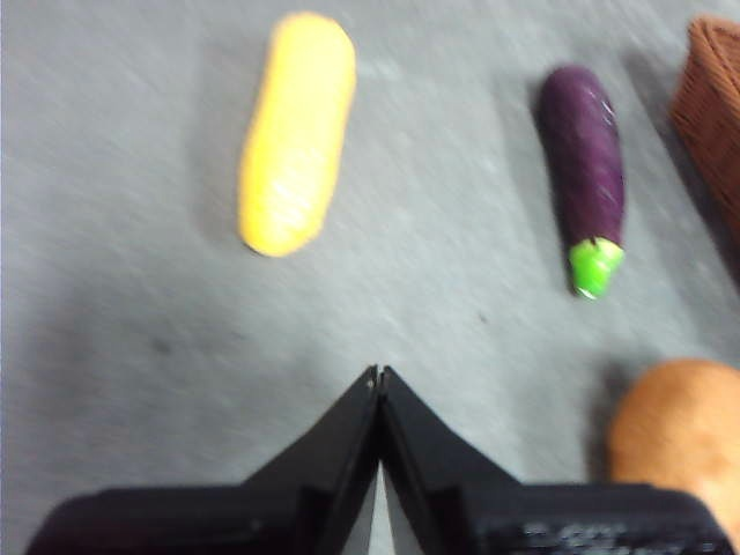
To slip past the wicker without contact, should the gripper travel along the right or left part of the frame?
left
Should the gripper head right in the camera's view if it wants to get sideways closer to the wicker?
yes
